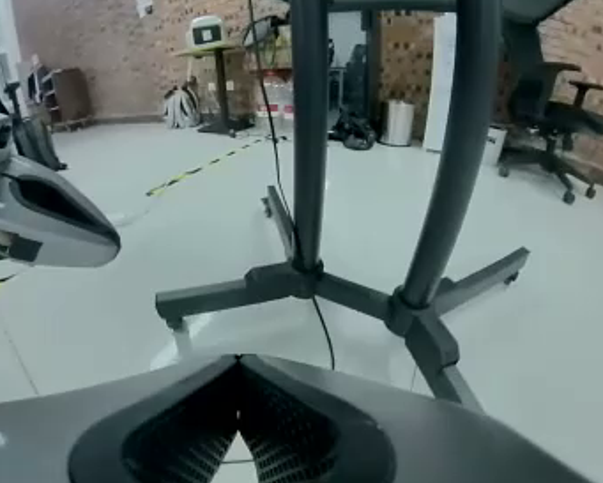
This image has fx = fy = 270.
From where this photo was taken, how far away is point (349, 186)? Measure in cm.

117.1 cm

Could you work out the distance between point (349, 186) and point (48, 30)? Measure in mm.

6121 mm

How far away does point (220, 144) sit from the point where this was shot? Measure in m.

1.775 m

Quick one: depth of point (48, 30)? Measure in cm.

261.6 cm

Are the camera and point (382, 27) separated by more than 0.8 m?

yes

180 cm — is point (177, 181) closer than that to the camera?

yes

